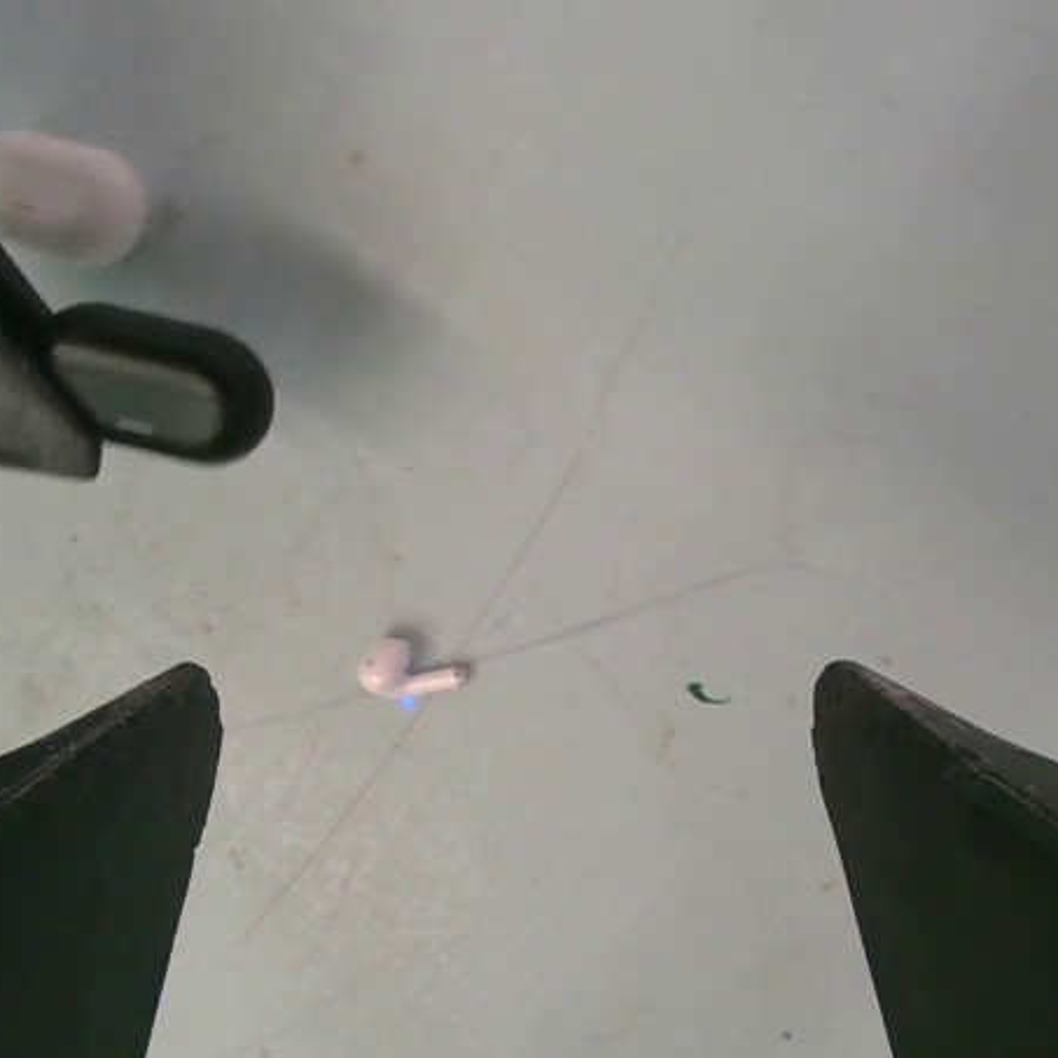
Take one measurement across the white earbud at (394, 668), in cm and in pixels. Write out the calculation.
Physical size ≈ 2.6 cm
Edges: (365, 656), (442, 690)
Size in pixels = √((442 - 365)² + (690 - 656)²) = 84 px
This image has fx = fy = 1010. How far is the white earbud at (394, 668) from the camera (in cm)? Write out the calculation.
Distance = focal length · physical size / size in pixels = 1010 · 2.6 / 84 = 31.3 cm
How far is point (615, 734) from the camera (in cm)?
29.8
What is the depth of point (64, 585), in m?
0.347
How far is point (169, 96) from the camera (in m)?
0.346
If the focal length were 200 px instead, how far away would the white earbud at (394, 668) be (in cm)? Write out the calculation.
Distance = focal length · physical size / size in pixels = 200 · 2.6 / 84 = 6.2 cm
